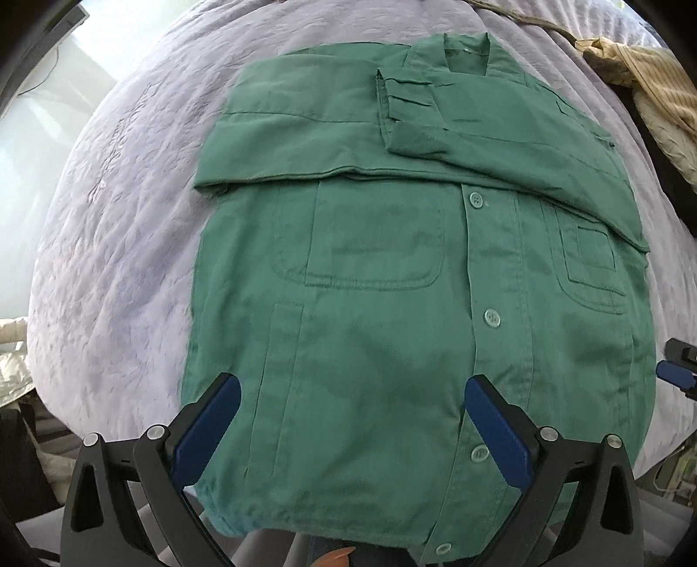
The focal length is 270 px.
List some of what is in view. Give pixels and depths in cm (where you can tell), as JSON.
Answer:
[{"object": "lilac bedspread", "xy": [113, 244]}, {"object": "green button-up shirt", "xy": [392, 271], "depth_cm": 19.3}, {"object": "beige striped cloth", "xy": [649, 83]}, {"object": "collar", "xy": [466, 52]}]

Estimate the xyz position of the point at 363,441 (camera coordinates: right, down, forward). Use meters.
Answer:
(0.012, 0.102, 0.170)

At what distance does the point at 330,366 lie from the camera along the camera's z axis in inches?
7.12

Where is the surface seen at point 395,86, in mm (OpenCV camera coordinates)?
(52, -227, 222)

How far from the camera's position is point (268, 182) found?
0.716 ft

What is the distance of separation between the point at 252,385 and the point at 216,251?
0.11 meters

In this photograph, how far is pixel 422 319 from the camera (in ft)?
0.60

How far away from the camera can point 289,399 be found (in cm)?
17.8

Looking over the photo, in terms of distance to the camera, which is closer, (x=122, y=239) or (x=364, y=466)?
(x=364, y=466)

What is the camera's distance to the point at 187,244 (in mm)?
219

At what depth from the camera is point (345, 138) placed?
0.22 meters

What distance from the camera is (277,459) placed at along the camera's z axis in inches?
6.67

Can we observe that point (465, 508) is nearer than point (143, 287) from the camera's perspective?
Yes

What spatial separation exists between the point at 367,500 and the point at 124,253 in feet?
1.14

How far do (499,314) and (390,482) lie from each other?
0.15m

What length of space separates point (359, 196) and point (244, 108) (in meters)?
0.18

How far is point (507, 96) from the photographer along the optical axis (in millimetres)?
225
